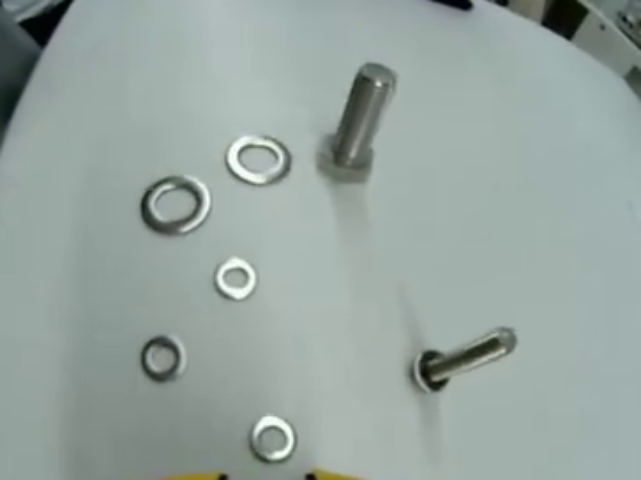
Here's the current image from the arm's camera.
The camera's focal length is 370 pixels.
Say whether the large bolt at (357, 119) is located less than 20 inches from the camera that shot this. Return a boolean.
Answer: true
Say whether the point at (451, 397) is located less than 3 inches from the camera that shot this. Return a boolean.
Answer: false
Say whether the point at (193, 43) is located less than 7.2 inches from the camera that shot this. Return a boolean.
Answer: false
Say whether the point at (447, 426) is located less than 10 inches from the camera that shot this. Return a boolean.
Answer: true
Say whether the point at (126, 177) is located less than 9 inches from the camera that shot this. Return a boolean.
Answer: true
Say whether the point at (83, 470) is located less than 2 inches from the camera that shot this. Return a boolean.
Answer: false
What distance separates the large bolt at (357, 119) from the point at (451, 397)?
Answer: 5.4 inches
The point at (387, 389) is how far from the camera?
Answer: 6.0 inches
